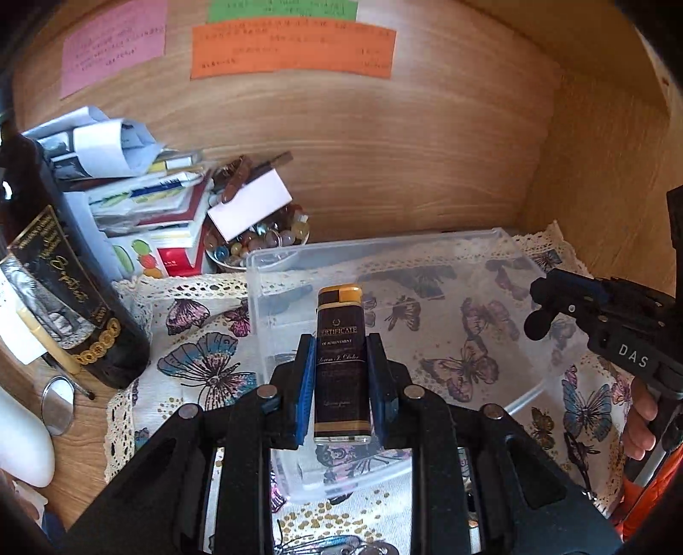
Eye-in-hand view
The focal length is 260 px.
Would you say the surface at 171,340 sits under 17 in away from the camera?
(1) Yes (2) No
(1)
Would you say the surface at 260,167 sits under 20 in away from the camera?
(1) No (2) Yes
(2)
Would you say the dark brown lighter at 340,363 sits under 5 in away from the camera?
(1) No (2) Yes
(2)
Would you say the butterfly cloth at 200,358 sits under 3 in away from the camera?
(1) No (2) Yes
(1)
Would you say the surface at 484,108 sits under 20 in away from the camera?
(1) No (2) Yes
(2)
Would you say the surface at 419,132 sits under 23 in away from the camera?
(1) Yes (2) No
(1)
